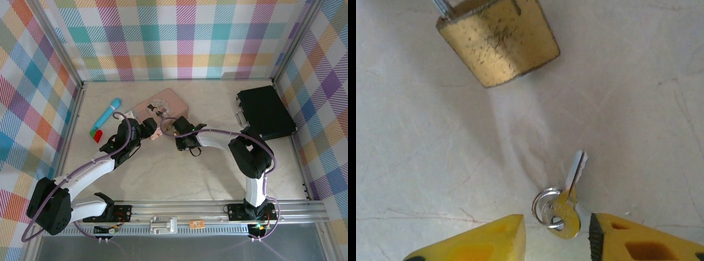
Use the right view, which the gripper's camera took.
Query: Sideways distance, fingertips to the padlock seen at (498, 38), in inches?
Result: left: 0.7 inches
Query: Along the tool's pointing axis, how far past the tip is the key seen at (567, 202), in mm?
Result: 6 millimetres
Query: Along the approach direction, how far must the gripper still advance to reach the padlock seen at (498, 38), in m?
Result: 0.013 metres
